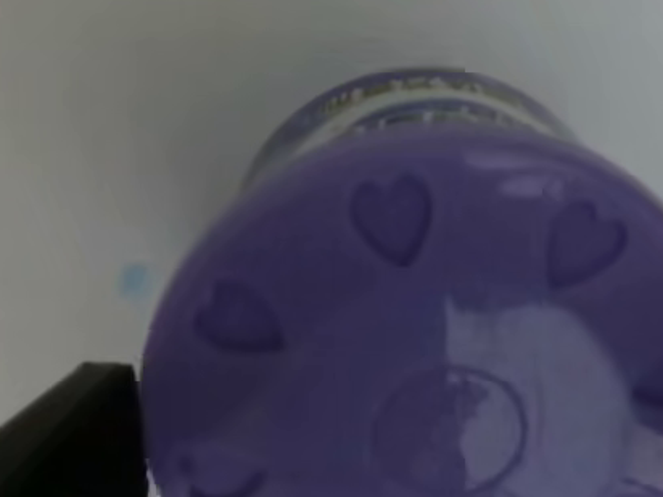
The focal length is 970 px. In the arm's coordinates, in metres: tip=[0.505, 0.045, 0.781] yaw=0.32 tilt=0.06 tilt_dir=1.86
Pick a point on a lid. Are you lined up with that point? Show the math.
Lid: pixel (444, 457)
Where the gripper would land: (448, 393)
Offset right in the image ~ -0.001 m
Offset up in the image ~ 0.000 m
Image right, in the arm's axes = (cos(yaw), sin(yaw)) = (cos(0.32), sin(0.32)) = (0.949, 0.315)
Image up, in the arm's axes = (-sin(yaw), cos(yaw)) = (-0.315, 0.949)
Move = offset right * image right + offset up * image up = -0.001 * (0.949, 0.315) + 0.000 * (-0.315, 0.949) = (-0.001, 0.000) m
Goal = tip + move = (0.505, 0.045) + (-0.001, 0.000) = (0.504, 0.045) m
Distance to move = sqrt((-0.001)**2 + 0.000**2) = 0.001 m
Lined up (within 0.02 m)? 0.001 < 0.02, so yes
